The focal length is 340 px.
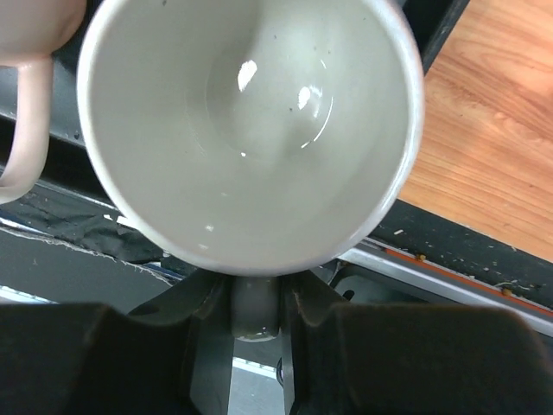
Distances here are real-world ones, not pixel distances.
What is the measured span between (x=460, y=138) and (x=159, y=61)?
0.14 metres

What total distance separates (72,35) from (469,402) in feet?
0.58

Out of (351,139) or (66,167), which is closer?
(351,139)

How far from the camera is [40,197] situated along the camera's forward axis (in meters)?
0.18

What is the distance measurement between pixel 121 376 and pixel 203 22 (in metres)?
0.10

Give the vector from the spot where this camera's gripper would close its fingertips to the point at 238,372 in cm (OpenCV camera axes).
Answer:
(-2.0, 10.6, 10.2)

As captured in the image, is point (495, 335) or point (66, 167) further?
point (66, 167)

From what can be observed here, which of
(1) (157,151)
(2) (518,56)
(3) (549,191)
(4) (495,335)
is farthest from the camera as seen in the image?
(3) (549,191)

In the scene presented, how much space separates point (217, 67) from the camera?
0.12 m

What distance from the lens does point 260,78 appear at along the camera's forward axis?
0.13 meters

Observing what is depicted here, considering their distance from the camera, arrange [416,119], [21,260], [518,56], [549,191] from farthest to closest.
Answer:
[21,260], [549,191], [518,56], [416,119]

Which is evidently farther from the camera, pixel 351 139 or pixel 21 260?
pixel 21 260

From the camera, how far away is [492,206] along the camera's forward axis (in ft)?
0.59

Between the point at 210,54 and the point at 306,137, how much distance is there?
1.83 inches

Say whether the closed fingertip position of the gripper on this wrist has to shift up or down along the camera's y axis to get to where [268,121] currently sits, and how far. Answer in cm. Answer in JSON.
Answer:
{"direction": "up", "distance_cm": 5.3}

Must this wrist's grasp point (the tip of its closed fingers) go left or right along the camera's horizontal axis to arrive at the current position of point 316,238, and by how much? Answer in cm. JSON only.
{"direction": "right", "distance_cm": 1.9}

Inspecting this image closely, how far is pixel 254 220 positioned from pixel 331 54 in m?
0.06

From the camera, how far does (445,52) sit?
14.6 centimetres

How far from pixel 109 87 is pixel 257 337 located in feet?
0.29

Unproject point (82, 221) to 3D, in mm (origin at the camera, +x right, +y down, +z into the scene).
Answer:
(-109, 9, 189)

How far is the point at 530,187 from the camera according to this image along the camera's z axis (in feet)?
0.57

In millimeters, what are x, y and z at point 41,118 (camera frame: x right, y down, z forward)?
(-91, -34, 131)

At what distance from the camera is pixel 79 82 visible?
0.08 meters

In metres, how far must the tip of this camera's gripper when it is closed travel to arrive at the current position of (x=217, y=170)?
0.04

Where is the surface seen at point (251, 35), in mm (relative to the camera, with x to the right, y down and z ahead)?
(-8, -60, 117)

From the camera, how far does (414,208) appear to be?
204 mm

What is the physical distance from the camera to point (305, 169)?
12.6 cm
